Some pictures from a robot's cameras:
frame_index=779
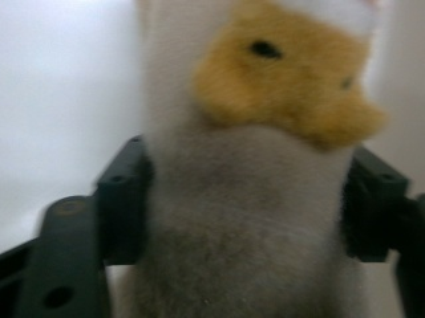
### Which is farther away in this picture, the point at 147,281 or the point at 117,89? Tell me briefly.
the point at 117,89

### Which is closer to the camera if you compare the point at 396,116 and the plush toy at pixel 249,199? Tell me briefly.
That's the plush toy at pixel 249,199.

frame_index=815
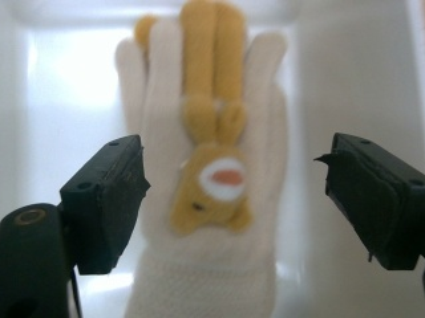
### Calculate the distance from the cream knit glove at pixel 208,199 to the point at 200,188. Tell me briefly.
That's roughly 8 millimetres.

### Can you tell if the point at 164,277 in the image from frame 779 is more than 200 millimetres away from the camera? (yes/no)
no

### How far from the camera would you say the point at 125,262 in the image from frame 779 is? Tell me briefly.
I'd say 77 millimetres.

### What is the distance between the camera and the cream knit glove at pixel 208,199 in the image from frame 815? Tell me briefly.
164 millimetres from the camera.

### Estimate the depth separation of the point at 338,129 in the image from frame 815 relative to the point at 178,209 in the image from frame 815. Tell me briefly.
The point at 338,129 in the image from frame 815 is farther by 33 millimetres.

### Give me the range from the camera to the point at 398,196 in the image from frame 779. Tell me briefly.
Somewhere near 72 millimetres.

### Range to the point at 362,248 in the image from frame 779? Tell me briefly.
The camera is 76 millimetres from the point at 362,248 in the image from frame 779.

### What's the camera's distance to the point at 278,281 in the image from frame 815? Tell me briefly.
The depth is 194 millimetres.

